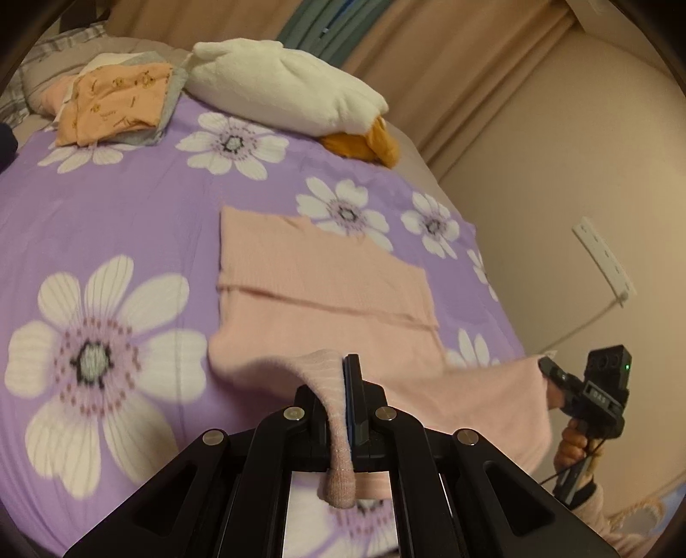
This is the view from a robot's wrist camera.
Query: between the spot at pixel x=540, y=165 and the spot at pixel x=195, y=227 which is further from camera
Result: the spot at pixel x=540, y=165
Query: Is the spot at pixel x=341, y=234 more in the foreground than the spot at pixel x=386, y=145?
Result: yes
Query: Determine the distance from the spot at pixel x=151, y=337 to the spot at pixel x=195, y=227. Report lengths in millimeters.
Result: 176 mm
